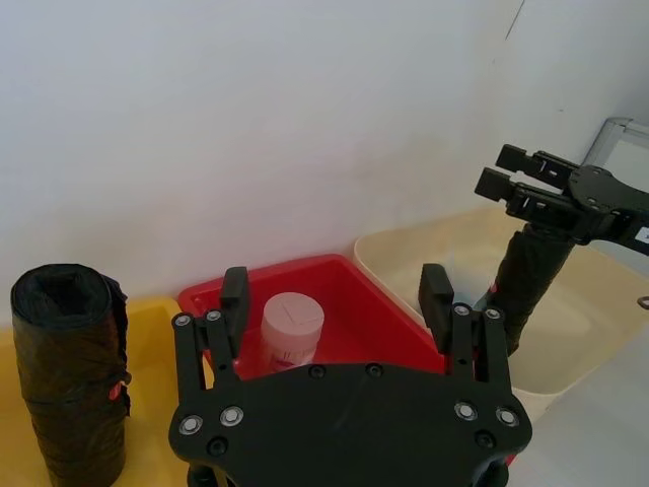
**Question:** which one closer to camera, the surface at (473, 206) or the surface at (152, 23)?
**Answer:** surface at (152, 23)

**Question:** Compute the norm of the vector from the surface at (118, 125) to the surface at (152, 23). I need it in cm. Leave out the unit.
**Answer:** 6.4

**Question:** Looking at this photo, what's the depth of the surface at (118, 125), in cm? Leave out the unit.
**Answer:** 24.9

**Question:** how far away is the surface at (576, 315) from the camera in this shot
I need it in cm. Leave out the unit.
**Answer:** 57.9

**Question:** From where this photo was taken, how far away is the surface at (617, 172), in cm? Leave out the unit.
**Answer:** 77.5

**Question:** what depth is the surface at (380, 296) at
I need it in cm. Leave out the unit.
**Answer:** 40.4

